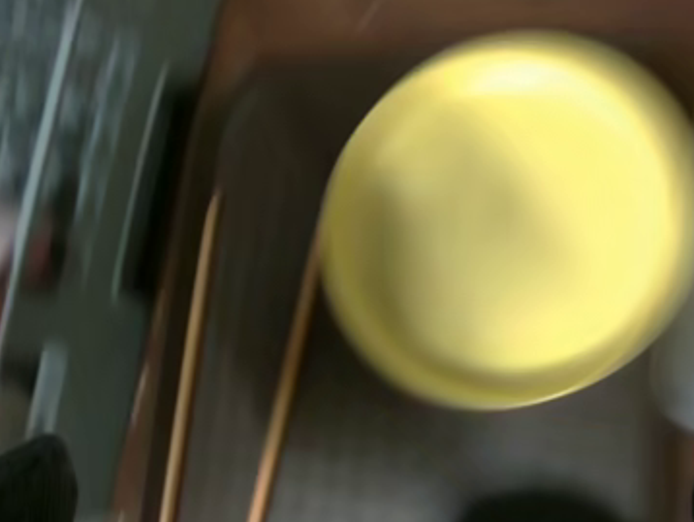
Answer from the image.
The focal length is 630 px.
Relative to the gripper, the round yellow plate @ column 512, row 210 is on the right.
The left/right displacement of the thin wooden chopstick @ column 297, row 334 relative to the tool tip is 0.049 meters to the left.
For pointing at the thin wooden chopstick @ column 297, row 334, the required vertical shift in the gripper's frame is down.
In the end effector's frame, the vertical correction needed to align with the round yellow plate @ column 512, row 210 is 0.043 meters down.
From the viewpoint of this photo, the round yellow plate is 0.335 meters away.
